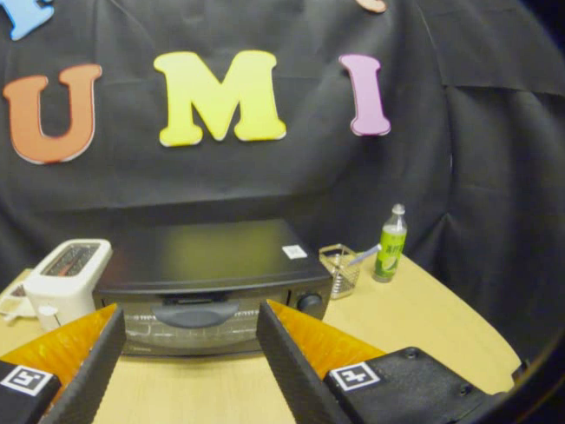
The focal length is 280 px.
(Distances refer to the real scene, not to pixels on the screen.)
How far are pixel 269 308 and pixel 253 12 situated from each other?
2.876 feet

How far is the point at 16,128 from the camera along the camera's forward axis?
47.7 centimetres

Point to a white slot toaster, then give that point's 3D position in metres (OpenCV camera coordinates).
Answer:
(67, 281), at (-0.312, 0.128, 0.325)

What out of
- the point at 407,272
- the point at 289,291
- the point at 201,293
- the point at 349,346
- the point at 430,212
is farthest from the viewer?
the point at 430,212

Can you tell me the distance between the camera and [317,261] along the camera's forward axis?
416 mm

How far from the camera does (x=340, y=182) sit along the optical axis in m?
0.839

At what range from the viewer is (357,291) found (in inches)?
24.80

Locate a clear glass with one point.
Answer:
(341,268)

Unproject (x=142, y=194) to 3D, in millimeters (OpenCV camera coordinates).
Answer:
(-345, -51, 645)

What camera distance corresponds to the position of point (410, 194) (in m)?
0.965

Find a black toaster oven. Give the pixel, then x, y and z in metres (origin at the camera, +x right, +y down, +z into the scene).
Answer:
(210, 274), at (-0.092, 0.095, 0.361)

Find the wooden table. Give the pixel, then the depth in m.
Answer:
(184, 402), 0.309 m

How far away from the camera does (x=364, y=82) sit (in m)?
0.790

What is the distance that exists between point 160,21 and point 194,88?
26.1 centimetres

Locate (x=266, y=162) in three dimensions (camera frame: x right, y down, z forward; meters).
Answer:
(-0.040, -0.147, 0.741)

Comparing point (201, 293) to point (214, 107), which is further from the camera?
point (214, 107)

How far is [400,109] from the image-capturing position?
0.872 metres

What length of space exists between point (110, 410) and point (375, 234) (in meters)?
0.919

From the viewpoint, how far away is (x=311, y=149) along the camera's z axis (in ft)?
2.535

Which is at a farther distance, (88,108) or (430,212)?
(430,212)

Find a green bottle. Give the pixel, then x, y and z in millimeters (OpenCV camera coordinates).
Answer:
(390, 245), at (259, 86, 629)

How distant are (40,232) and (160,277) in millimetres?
541
